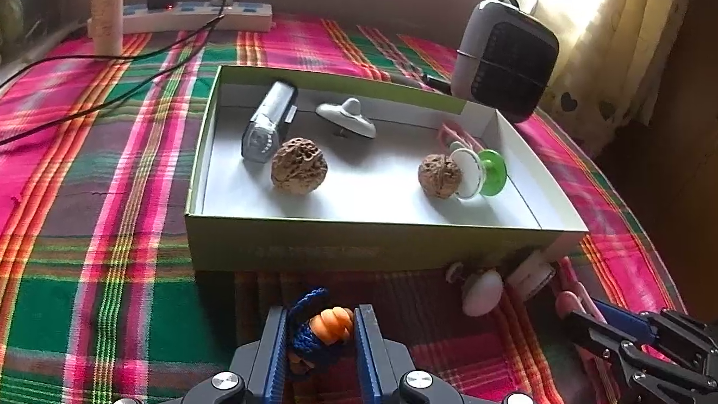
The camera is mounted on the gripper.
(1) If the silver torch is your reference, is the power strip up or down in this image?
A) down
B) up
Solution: B
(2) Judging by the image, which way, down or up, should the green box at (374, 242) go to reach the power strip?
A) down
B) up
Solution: B
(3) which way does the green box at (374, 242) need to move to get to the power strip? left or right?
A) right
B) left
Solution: B
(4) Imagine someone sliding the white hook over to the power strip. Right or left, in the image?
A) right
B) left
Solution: B
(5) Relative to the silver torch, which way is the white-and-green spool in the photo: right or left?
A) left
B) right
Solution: B
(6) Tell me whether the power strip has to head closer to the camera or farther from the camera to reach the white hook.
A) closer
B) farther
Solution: A
